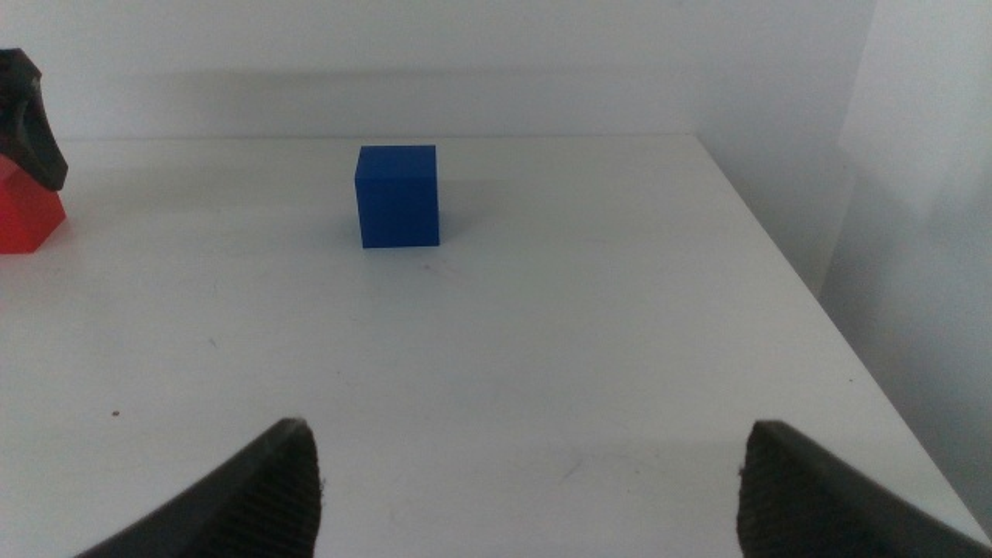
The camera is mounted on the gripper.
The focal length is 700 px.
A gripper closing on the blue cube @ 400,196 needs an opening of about 5 centimetres.
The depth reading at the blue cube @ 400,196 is 45 centimetres.
